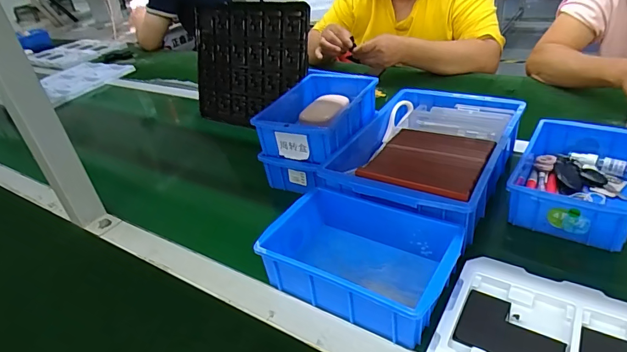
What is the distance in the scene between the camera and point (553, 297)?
41.0 cm

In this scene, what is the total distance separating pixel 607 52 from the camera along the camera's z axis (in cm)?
92.7

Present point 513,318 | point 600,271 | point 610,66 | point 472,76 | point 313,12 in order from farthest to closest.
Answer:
point 313,12, point 472,76, point 610,66, point 600,271, point 513,318

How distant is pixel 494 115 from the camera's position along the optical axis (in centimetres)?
61.7

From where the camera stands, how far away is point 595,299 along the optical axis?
0.40 m

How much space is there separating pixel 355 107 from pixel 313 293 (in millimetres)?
318

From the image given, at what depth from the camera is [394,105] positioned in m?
0.71

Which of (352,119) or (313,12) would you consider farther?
(313,12)

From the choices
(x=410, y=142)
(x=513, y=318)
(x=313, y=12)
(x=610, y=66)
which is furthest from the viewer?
(x=313, y=12)

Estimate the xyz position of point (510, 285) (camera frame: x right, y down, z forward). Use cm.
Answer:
(20.7, 11.5, 42.7)

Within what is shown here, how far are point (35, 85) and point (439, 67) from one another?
83.0 cm

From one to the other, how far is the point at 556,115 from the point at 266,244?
0.62 meters

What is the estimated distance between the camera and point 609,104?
2.510ft

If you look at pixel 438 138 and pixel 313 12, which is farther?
pixel 313 12

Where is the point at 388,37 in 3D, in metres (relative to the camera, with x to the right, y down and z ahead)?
(0.178, -0.329, 0.961)

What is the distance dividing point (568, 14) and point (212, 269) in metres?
0.94

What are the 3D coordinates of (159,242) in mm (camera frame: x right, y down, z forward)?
(-211, 91, 565)

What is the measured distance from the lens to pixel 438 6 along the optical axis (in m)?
1.09

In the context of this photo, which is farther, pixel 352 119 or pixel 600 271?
pixel 352 119

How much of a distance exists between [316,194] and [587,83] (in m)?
0.62

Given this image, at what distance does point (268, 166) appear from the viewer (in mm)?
656

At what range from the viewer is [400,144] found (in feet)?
1.92

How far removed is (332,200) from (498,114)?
29.5 cm
